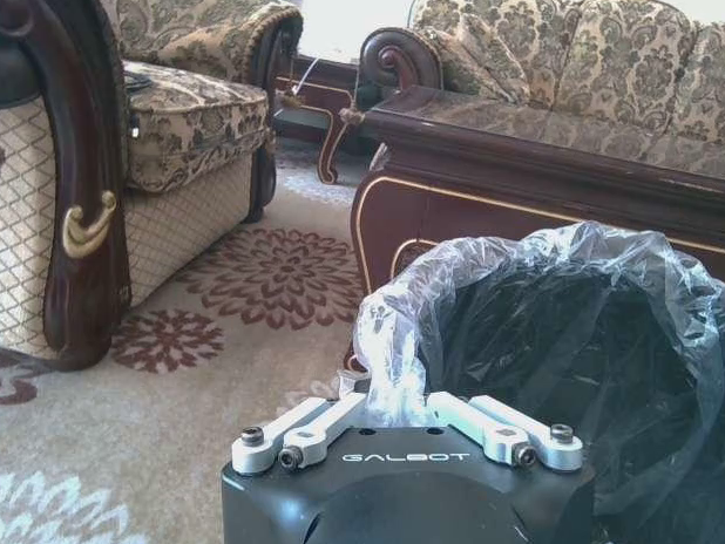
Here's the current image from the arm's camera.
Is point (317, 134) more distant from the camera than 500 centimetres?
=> No
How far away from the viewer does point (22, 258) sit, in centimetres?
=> About 66.4 centimetres.
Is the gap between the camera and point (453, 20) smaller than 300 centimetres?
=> Yes
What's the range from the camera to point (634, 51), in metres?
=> It's about 2.051 metres away.
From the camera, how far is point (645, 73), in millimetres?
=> Looks like 2064 millimetres.
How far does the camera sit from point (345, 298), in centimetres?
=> It's 117.3 centimetres away.
